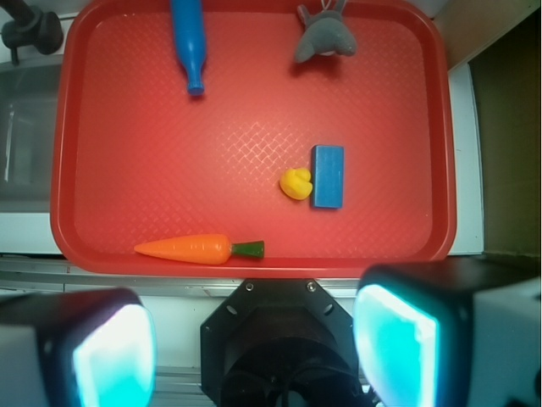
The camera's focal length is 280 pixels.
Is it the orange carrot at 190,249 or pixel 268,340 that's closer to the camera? pixel 268,340
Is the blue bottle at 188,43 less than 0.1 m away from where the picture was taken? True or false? False.
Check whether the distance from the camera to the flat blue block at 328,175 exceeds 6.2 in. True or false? True.
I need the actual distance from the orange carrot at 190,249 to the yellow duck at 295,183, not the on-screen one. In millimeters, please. 115
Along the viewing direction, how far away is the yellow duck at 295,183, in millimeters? 262
